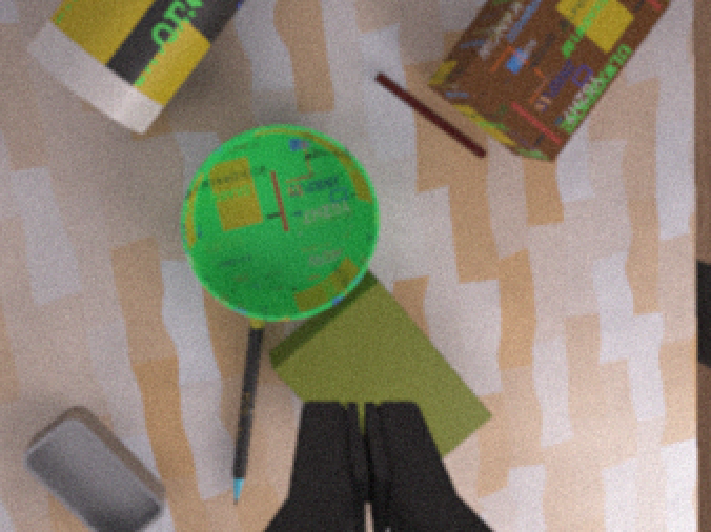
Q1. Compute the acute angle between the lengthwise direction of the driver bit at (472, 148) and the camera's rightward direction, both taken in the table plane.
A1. 36°

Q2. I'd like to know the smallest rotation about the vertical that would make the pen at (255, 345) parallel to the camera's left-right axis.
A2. 82°

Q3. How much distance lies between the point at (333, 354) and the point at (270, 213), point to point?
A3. 3.1 inches

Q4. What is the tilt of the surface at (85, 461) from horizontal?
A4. 0°

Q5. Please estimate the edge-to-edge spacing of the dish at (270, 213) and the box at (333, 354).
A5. 0.3 inches

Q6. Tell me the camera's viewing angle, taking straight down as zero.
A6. 21°

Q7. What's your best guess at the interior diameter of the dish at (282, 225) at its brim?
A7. 3.5 inches

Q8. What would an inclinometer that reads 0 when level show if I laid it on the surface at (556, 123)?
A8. 0°

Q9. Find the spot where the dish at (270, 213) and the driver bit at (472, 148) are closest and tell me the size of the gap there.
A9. 1.6 inches

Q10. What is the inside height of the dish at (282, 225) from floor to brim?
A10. 1.1 inches

